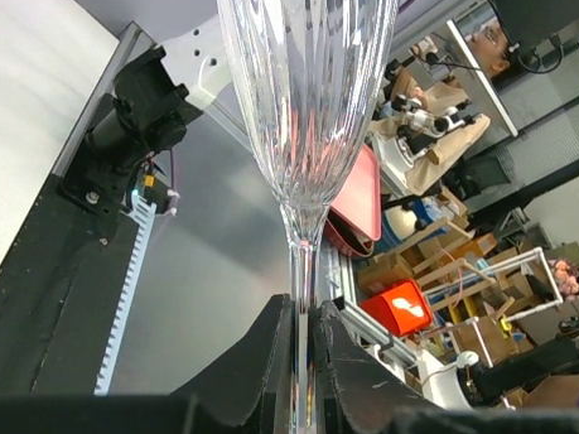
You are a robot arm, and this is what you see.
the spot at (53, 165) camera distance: 0.538 m
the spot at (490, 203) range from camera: 4.408 m
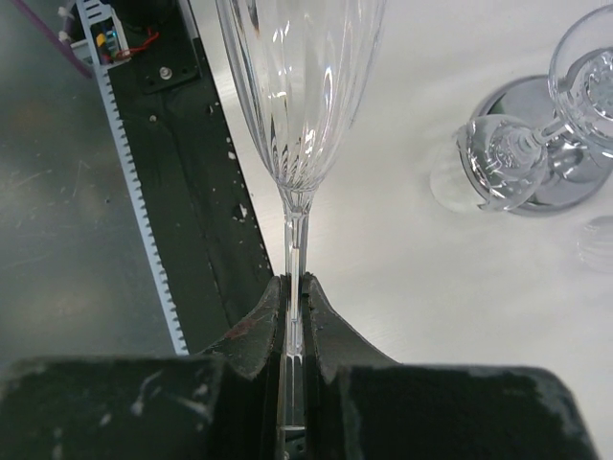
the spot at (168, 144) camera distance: 0.423 m
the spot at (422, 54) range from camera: 0.411 m
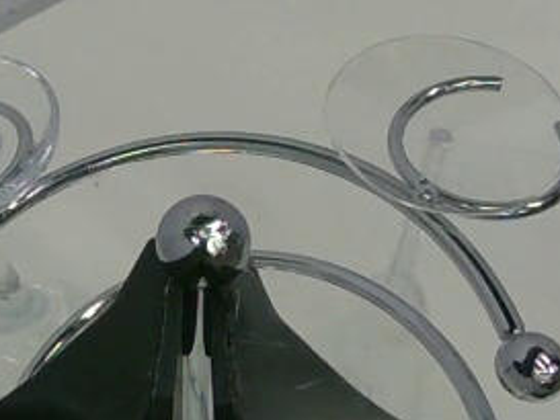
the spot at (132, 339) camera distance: 0.096 m
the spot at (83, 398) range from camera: 0.079 m
